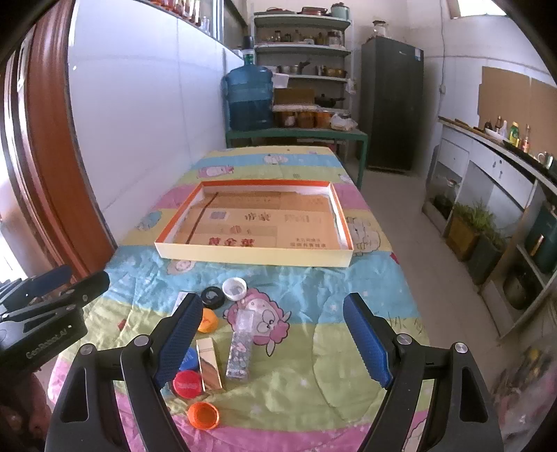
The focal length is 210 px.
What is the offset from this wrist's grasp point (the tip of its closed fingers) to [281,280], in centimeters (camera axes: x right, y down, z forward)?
(0.8, 2.0, 15.4)

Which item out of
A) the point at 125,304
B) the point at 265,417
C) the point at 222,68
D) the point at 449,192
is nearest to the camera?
the point at 265,417

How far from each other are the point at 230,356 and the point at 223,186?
0.38 metres

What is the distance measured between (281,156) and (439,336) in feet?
3.23

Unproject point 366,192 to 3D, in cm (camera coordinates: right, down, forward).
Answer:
(76.1, -38.2, 163.2)

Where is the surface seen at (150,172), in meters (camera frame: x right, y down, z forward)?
(-0.305, -0.162, 0.449)

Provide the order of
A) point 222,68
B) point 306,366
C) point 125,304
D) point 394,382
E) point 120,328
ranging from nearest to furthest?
point 394,382, point 306,366, point 120,328, point 125,304, point 222,68

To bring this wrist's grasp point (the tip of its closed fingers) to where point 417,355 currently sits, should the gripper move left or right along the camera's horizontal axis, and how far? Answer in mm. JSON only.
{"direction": "right", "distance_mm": 52}

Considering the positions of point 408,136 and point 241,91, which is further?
point 408,136

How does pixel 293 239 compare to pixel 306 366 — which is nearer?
pixel 306 366

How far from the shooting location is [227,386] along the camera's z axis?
0.570ft

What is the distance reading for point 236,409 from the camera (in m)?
0.15

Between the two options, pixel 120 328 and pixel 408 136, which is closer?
pixel 120 328

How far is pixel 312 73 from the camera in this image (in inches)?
70.79

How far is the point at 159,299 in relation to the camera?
25.6 cm

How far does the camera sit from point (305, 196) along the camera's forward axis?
0.46 meters

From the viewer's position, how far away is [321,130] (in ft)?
3.50

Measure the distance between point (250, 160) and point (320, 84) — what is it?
1.92 metres

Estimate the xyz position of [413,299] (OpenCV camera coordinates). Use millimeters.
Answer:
(192, 84, 244)

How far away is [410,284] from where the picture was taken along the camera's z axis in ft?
2.90

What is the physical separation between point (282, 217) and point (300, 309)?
0.626ft

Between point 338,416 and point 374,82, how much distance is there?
2.28 m

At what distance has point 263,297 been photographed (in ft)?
0.86

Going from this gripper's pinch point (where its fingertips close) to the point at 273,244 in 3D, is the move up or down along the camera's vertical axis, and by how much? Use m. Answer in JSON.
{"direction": "up", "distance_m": 0.027}

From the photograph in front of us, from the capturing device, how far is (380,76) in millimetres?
1399

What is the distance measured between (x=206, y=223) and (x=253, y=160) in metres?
0.38

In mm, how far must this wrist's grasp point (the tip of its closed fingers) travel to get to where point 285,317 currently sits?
124
